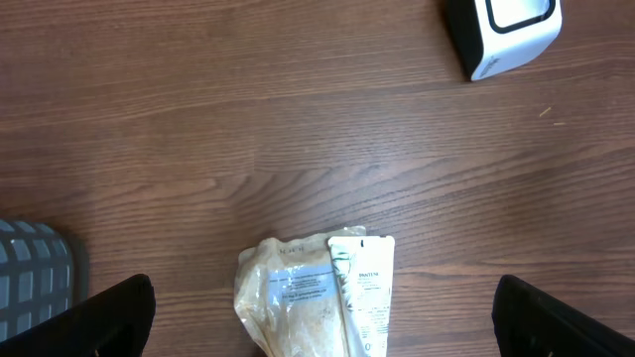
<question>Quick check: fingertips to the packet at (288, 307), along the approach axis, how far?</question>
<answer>164 mm</answer>
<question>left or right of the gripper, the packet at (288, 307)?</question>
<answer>left</answer>
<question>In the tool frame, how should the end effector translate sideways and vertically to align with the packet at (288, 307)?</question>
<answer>left: 31 mm; down: 187 mm</answer>
